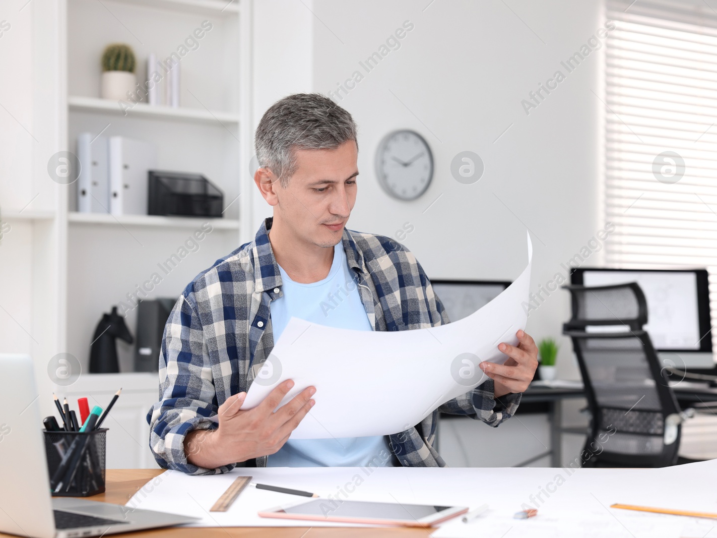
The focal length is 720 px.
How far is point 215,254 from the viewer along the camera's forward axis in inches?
134

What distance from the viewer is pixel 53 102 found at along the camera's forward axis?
2.94 metres

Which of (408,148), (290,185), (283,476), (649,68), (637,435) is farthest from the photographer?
(649,68)

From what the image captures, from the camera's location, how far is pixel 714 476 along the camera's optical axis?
111 cm

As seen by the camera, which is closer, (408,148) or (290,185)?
(290,185)

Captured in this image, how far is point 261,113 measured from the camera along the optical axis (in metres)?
3.30

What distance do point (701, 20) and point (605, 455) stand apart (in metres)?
2.81

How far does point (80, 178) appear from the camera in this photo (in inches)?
120

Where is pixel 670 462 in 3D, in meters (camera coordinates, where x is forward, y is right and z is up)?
(2.64, 1.14, -0.71)

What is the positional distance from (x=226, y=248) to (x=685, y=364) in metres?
2.31

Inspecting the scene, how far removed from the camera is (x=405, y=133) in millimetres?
3314

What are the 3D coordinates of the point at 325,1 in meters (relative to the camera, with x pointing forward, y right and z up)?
(3.12, -0.14, 1.15)

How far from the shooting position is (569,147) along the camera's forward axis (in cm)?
379

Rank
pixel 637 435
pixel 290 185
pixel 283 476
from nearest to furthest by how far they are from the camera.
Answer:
pixel 283 476, pixel 290 185, pixel 637 435

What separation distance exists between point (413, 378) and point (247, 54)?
99.6 inches

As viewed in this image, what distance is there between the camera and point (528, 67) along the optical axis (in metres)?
3.66

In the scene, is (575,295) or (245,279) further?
(575,295)

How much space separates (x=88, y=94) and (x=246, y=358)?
89.5 inches

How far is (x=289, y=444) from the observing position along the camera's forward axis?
4.42ft

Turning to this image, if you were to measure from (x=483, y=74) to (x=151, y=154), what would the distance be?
64.1 inches

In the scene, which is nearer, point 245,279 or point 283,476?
point 283,476

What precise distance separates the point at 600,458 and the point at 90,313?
220cm

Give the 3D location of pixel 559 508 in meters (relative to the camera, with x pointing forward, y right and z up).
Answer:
(0.92, 0.26, -0.31)
